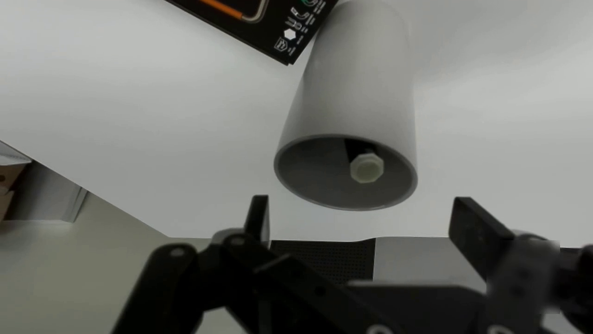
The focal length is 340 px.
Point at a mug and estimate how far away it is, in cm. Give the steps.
Location: (359, 88)
Edge pixels: (290, 108), (413, 103)
Apparent size = sqrt((413 - 290)^2 + (108 - 103)^2) = 123 px
True size ≈ 7.2 cm
Depth = focal length * true size / apparent size = 340 * 7.2 / 123 = 19.9 cm
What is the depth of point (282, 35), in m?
0.24
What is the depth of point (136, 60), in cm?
33.0
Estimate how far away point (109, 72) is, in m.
0.35
